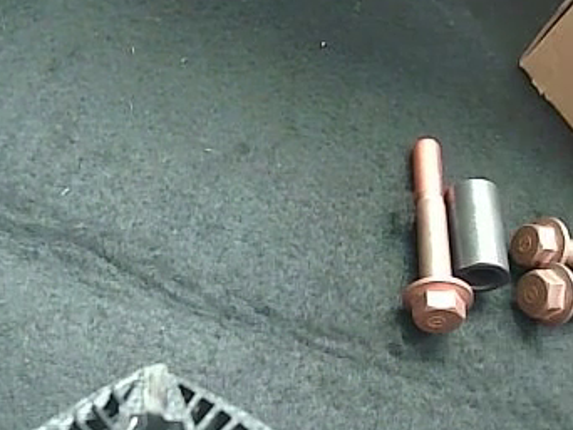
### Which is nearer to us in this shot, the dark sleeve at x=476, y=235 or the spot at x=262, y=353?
the spot at x=262, y=353

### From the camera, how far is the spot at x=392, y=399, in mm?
216 mm

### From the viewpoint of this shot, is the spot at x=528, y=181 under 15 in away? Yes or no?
yes

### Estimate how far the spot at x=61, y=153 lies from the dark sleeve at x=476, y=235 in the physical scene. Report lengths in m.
0.129 m

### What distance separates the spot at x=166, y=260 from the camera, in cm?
21.3 cm

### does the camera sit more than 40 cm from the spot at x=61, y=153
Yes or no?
no

